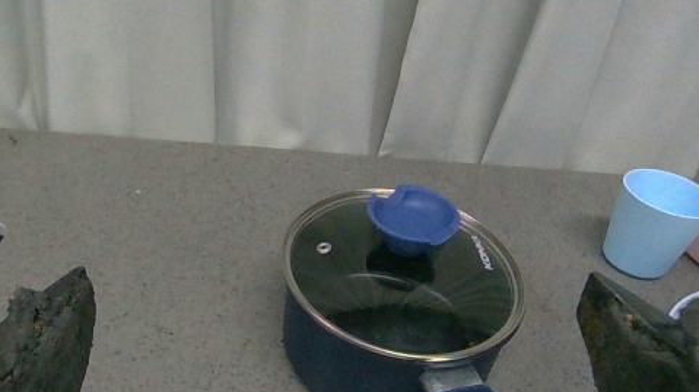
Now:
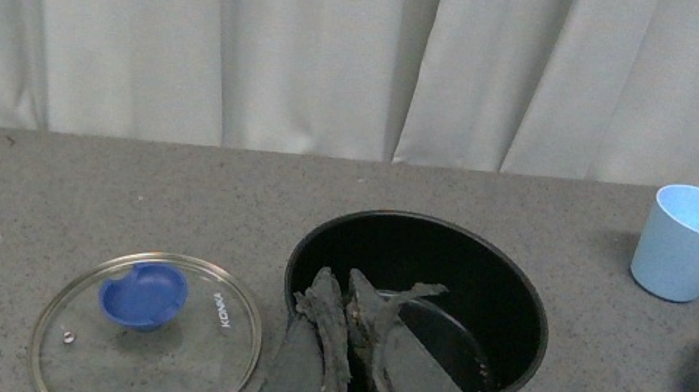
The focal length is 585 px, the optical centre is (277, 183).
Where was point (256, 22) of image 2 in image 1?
[246, 23]
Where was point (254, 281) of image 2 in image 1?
[247, 266]
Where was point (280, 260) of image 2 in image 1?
[271, 246]
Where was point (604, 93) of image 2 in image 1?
[576, 87]
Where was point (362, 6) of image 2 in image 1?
[346, 7]
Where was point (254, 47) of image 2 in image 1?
[245, 47]
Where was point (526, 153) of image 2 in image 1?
[505, 145]
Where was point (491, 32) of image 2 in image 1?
[467, 30]
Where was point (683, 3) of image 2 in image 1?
[647, 0]
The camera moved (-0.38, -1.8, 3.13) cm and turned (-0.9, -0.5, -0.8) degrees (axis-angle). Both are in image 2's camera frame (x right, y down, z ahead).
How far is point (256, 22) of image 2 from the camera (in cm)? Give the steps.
Match in image 1: (246, 23)
Lens distortion: small
Corrected for the turn = (246, 23) rotated by (0.9, 0.5, 0.8) degrees = (253, 13)
Parallax in y = 13 - 22 = -9 px, too small to triangulate
Depth ~ 61.0 cm
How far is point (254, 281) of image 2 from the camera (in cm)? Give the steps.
Match in image 1: (247, 266)
Lens distortion: small
Corrected for the turn = (247, 266) rotated by (0.9, 0.5, 0.8) degrees = (251, 256)
Parallax in y = 256 - 281 = -25 px
Pixels from centre = 256 - 183 = 73 px
Depth = (focal length * move down - pixels from centre * move ahead) / parallax = (585 * (-1.8) - 73 * 3.13) / (-25) = (-1053 - 228.49) / (-25) = -1281.49 / (-25) = 51.3 cm
